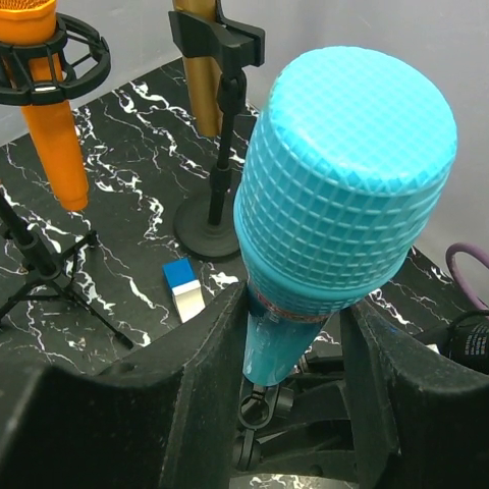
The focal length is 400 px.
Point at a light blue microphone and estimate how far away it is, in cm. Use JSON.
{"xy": [350, 157], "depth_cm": 6.5}
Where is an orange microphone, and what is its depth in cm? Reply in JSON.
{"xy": [19, 22], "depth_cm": 23.2}
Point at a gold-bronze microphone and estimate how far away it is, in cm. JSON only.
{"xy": [201, 70], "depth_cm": 34.5}
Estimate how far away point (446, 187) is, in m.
0.564
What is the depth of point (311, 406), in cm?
23.7
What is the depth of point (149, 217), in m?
0.551
